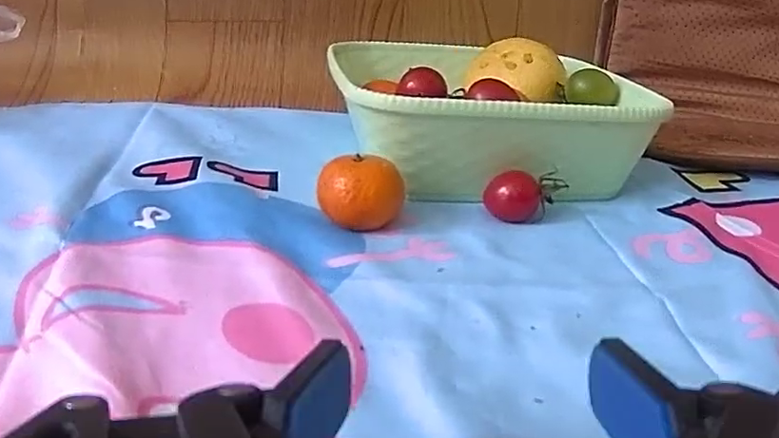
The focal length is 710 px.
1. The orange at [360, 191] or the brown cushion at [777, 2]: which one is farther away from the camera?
the brown cushion
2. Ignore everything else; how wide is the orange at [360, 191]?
4 centimetres
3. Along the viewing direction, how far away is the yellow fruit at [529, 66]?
43 centimetres
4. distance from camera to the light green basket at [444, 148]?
33 centimetres
